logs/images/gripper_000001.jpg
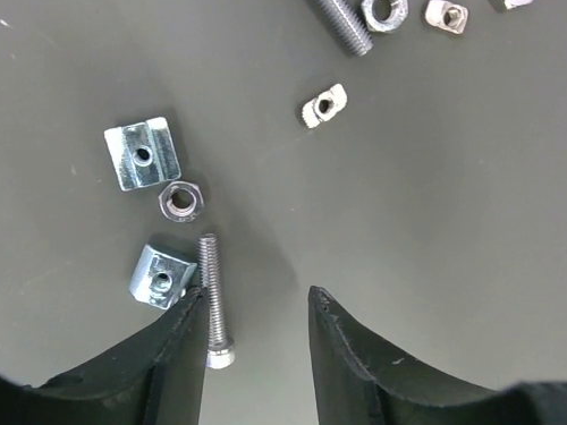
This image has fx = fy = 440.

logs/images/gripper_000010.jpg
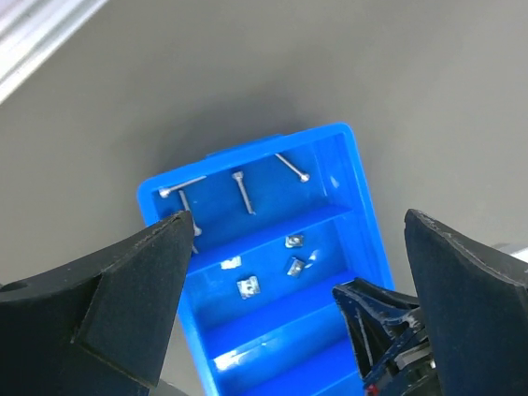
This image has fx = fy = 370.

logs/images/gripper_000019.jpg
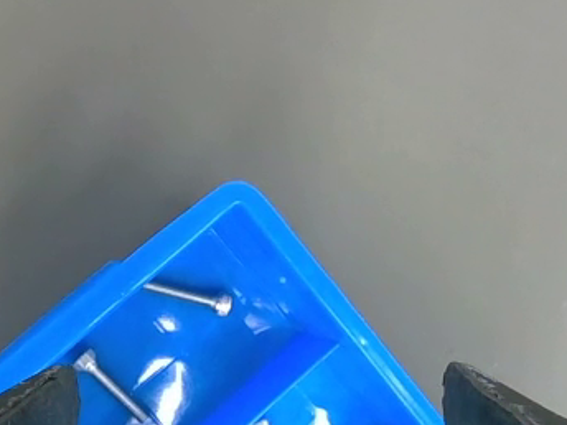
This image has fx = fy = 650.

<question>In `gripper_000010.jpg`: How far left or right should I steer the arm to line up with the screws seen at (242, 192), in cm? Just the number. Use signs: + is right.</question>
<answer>-5.9</answer>
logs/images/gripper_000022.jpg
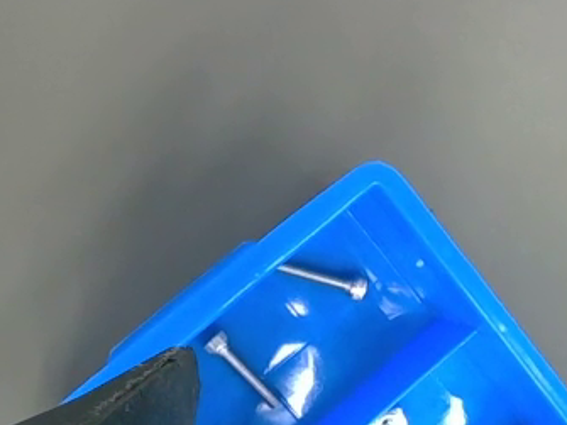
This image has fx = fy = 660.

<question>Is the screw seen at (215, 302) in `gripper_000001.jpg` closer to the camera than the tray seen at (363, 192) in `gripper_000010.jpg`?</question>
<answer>Yes.</answer>
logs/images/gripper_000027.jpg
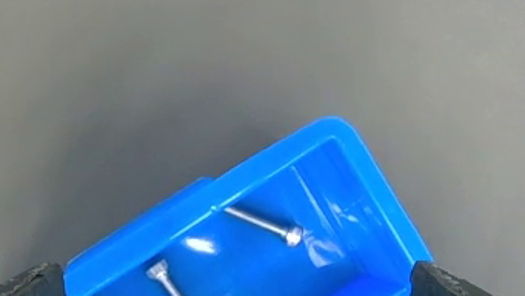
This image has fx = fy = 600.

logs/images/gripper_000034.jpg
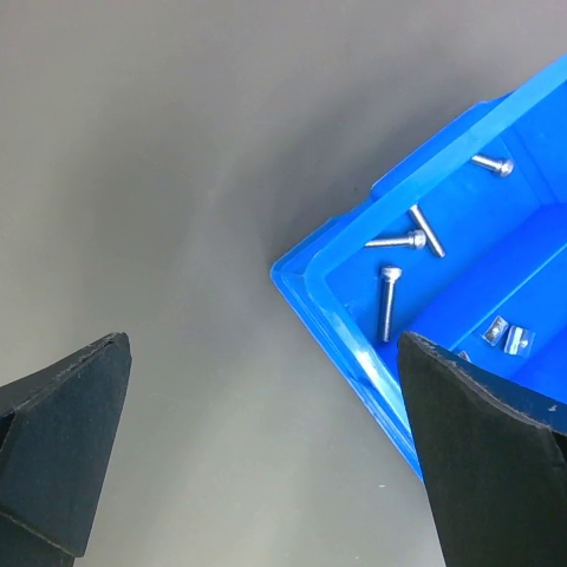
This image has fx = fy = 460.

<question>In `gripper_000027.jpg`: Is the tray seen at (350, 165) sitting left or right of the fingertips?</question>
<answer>right</answer>
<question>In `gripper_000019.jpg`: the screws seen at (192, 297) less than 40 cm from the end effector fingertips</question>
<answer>Yes.</answer>
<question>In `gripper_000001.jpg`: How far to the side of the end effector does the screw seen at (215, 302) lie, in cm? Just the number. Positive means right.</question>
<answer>-1.5</answer>
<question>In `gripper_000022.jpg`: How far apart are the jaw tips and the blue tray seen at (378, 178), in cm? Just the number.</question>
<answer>13.0</answer>
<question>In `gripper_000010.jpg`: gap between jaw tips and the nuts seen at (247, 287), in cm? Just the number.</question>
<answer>27.0</answer>
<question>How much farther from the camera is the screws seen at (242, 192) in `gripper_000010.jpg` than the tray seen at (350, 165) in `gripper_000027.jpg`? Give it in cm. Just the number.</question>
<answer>12.7</answer>
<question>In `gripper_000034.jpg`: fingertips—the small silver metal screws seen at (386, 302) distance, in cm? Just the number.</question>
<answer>16.2</answer>
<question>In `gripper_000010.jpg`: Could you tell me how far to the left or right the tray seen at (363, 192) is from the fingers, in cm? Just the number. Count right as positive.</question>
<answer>6.3</answer>
